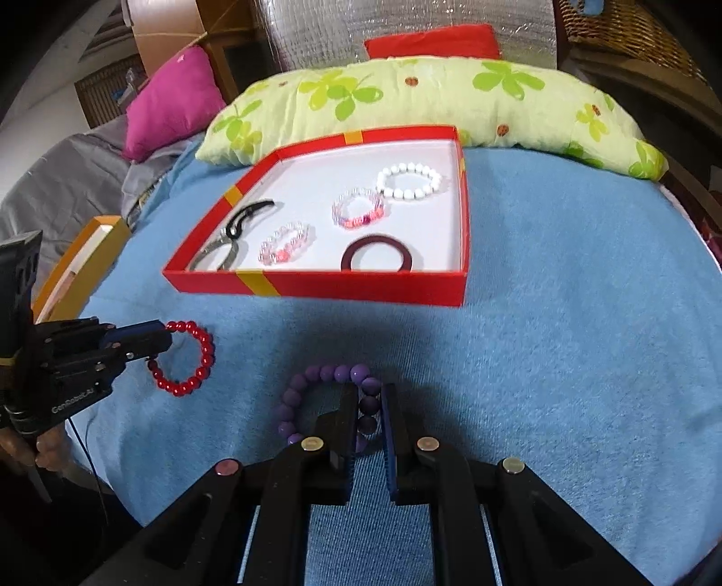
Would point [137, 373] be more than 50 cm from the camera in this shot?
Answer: No
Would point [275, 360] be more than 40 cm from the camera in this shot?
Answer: No
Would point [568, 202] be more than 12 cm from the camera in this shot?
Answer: Yes
